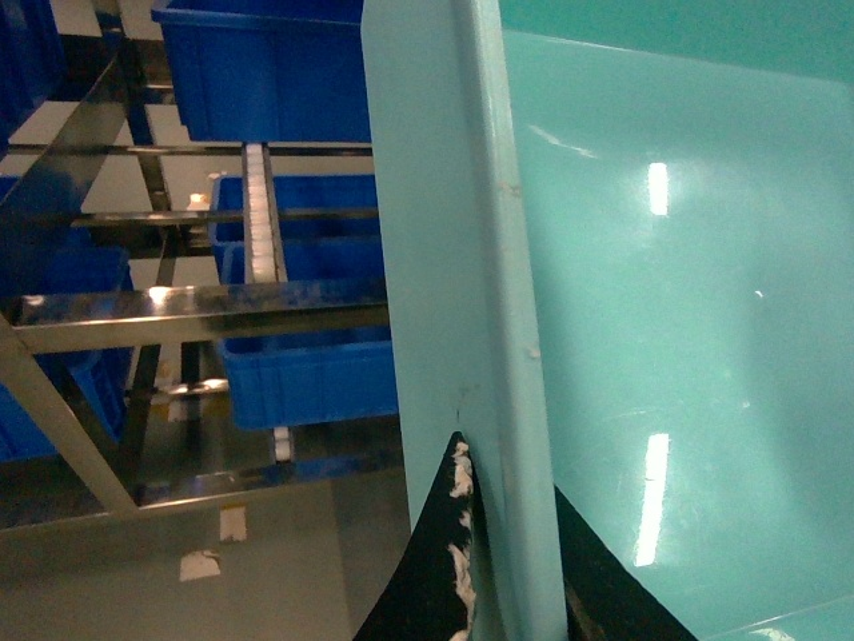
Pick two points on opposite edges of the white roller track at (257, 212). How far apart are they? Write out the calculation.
Actual size ~ 3.8 cm
Edge pixels: (243, 213), (276, 212)
Size in the image = sqrt((276 - 243)**2 + (213 - 212)**2) = 33 px
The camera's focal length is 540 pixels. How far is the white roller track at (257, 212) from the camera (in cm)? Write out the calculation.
Depth = focal length * actual size / size in the image = 540 * 3.8 / 33 = 62.2 cm
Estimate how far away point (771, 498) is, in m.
0.20
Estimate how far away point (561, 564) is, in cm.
6.6
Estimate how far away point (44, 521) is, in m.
0.71
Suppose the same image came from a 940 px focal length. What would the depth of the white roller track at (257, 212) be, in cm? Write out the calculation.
Depth = focal length * actual size / size in the image = 940 * 3.8 / 33 = 108.2 cm
